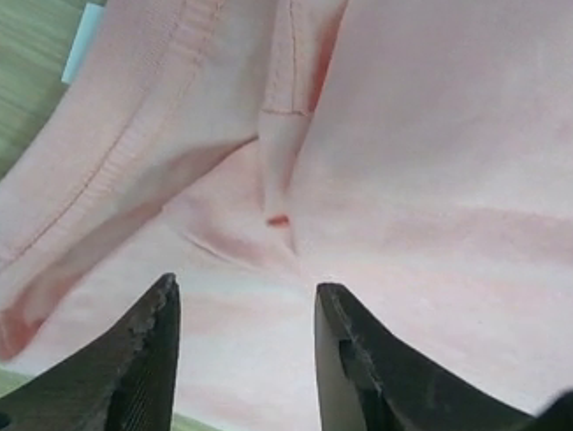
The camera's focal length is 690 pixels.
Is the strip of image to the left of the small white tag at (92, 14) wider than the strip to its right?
no
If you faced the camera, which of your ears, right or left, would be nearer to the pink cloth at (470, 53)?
left
